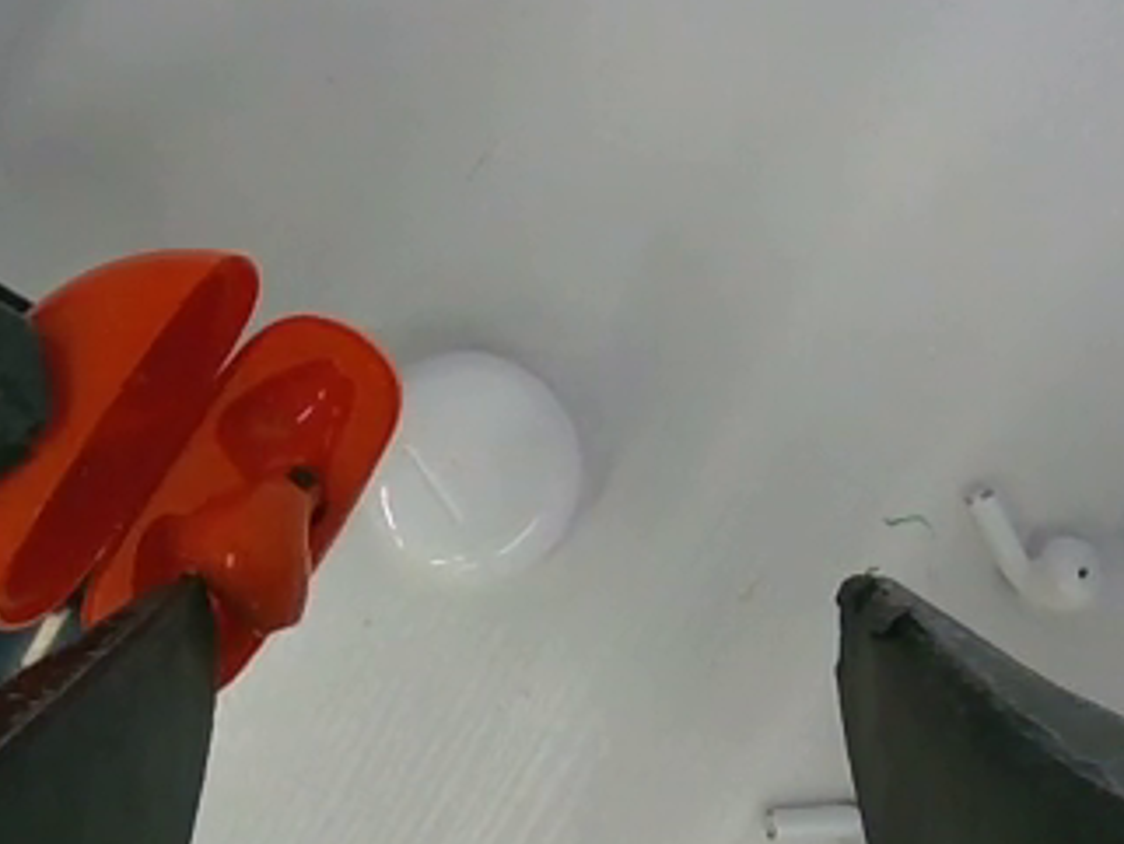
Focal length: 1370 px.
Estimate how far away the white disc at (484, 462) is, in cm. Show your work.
Physical size ≈ 4.6 cm
Edge pixels: (454, 578), (511, 365)
Apparent size = √((511 - 454)² + (578 - 365)²) = 220 px
Depth = focal length · physical size / apparent size = 1370 · 4.6 / 220 = 28.6 cm
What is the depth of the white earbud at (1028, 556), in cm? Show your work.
Physical size ≈ 2.7 cm
Edge pixels: (977, 528), (1094, 593)
Apparent size = √((1094 - 977)² + (593 - 528)²) = 134 px
Depth = focal length · physical size / apparent size = 1370 · 2.7 / 134 = 27.6 cm
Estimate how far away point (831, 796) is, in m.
0.29
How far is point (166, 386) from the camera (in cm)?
14.6
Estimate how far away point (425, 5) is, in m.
0.30
